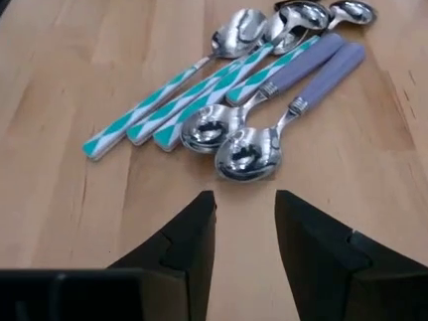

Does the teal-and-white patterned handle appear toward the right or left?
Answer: Left.
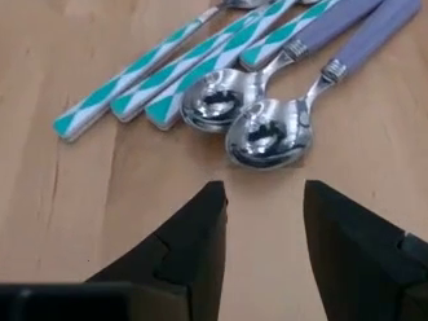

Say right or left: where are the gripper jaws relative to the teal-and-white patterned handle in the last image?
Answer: Right.
